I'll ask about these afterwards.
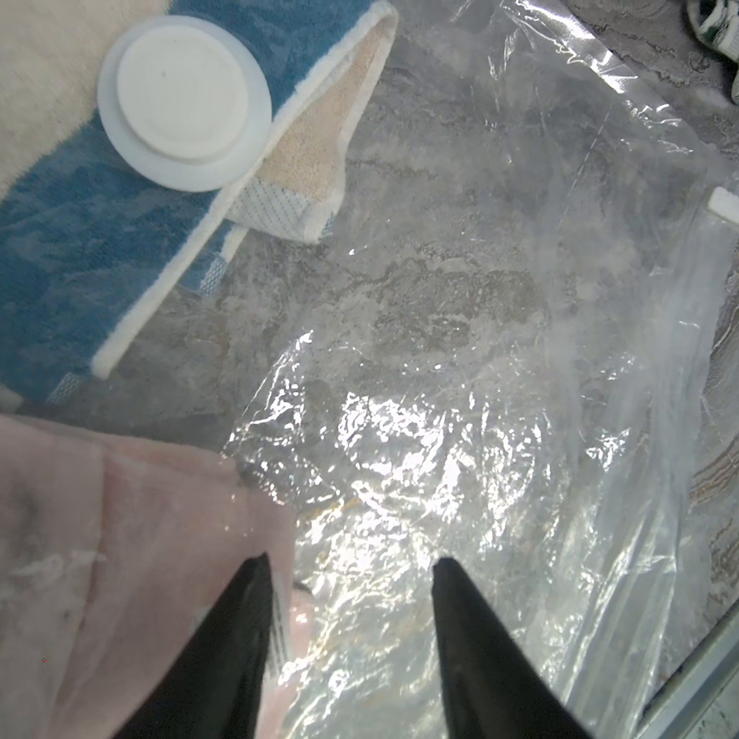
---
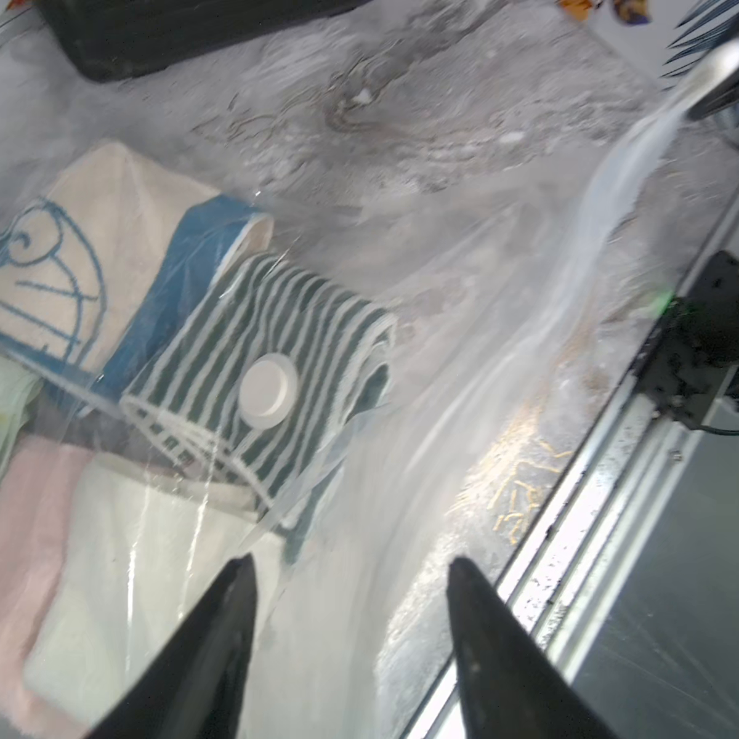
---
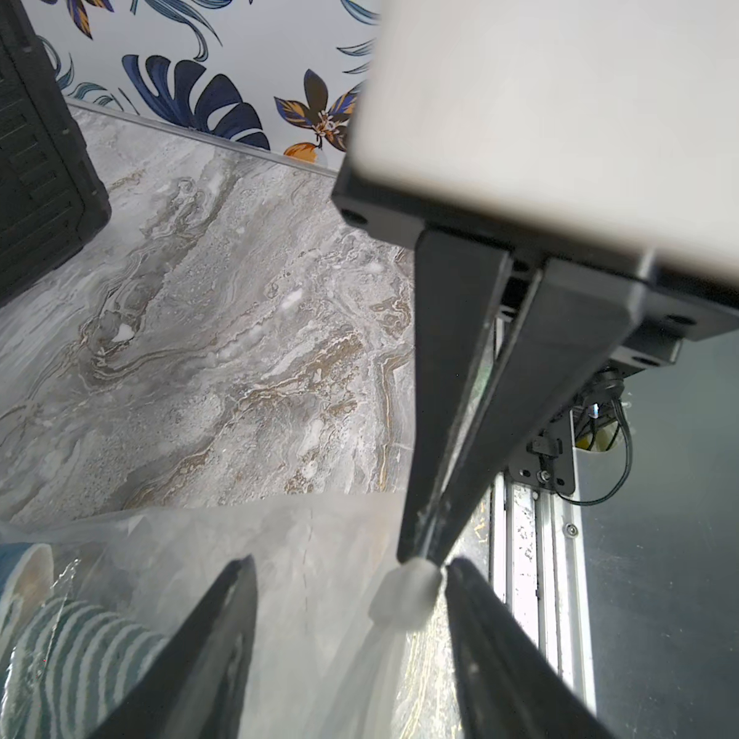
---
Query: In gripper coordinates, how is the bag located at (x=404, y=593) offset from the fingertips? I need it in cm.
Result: 1.2 cm to the right, 0.6 cm down and 0.3 cm forward
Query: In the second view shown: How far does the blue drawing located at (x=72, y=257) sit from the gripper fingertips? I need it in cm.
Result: 40.5 cm
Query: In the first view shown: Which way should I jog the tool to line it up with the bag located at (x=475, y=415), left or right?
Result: right
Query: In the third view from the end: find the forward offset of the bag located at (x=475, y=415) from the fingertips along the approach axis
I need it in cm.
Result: 9.8 cm
